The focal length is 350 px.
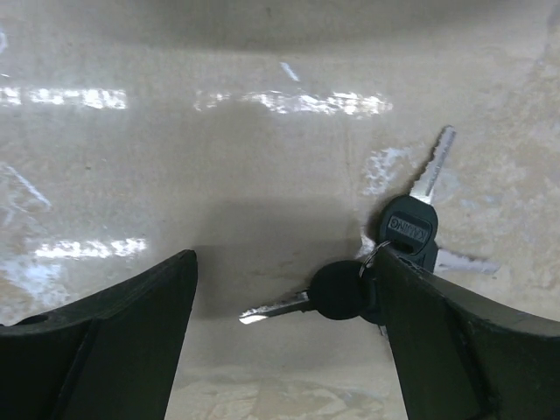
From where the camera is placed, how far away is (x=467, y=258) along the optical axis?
173mm

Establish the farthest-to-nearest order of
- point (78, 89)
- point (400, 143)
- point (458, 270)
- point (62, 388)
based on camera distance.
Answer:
point (458, 270)
point (400, 143)
point (78, 89)
point (62, 388)

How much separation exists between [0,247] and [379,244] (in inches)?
6.34

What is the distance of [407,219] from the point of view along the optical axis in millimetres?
155

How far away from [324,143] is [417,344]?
8.8cm

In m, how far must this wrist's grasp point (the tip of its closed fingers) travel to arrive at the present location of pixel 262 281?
0.019

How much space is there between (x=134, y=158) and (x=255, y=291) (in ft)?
0.256

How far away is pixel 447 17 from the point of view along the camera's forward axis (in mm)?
144

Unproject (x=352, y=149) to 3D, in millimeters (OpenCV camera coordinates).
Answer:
(29, -29, 152)

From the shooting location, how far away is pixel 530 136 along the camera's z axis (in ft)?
0.535

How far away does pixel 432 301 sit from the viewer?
88mm

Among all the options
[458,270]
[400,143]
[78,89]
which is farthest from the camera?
[458,270]

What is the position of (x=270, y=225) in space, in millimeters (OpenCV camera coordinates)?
(-7, 4, 154)

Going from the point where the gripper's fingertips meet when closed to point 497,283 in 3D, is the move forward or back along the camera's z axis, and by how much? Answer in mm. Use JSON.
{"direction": "forward", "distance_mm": 30}

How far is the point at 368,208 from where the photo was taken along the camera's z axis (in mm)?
159

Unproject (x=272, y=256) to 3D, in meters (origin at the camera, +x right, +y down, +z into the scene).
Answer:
(-0.007, 0.019, 0.158)

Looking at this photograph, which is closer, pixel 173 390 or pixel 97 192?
pixel 97 192

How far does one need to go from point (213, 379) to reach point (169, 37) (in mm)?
154

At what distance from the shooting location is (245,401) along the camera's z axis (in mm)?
174

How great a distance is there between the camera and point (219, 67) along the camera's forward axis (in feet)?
0.446

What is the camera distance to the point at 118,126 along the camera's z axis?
13.5cm

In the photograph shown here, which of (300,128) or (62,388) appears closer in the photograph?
(62,388)

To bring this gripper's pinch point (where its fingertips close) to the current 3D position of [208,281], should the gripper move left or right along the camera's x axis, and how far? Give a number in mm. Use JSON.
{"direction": "left", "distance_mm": 34}

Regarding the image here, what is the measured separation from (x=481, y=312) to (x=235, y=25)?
0.128 metres

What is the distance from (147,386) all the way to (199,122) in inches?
3.79

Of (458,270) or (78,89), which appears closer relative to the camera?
(78,89)

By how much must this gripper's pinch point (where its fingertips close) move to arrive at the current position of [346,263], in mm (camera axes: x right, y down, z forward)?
(29, 5, 12)
